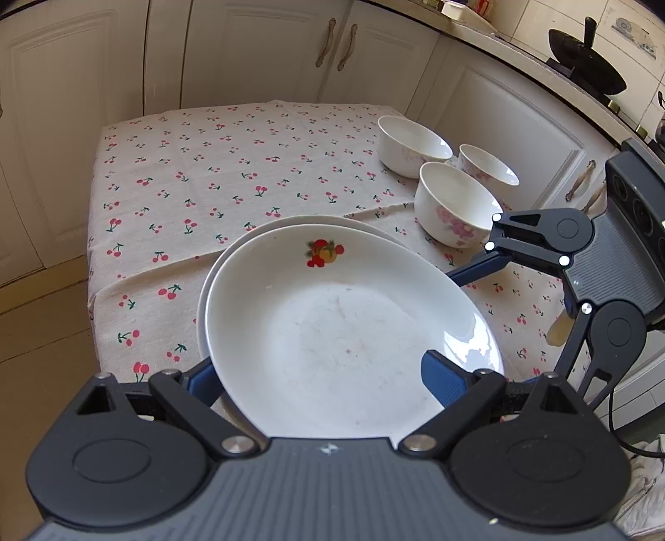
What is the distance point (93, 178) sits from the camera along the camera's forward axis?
257 mm

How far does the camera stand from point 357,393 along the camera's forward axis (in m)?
0.151

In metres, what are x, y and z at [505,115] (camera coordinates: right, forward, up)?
(0.498, 0.681, 0.464)

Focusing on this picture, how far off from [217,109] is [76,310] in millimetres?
705

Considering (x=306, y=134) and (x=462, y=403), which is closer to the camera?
(x=462, y=403)

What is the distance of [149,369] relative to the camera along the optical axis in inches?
6.63

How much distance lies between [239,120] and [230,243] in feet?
0.797

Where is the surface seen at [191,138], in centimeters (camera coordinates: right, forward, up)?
(-17.2, 33.0, 17.6)

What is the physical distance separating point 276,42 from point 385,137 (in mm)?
451

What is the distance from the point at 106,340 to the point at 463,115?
100.2cm

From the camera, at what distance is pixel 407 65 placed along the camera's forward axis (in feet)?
2.553

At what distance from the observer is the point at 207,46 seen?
469 mm

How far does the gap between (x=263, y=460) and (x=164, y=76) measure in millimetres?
700

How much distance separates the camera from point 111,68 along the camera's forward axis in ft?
1.246

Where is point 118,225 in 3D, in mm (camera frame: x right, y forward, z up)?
(-188, 228, 49)

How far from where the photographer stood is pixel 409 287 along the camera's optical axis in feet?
0.677

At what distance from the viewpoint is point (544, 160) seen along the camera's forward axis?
0.639m

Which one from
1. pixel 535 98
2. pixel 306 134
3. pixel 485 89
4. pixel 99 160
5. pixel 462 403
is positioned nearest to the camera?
pixel 462 403

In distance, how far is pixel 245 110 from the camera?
407 millimetres

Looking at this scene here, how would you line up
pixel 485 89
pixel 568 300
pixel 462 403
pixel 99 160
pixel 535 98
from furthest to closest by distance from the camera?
1. pixel 485 89
2. pixel 535 98
3. pixel 99 160
4. pixel 568 300
5. pixel 462 403

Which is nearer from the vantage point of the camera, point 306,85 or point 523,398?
point 523,398

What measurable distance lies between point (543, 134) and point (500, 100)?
0.159m

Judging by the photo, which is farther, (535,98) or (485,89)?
(485,89)
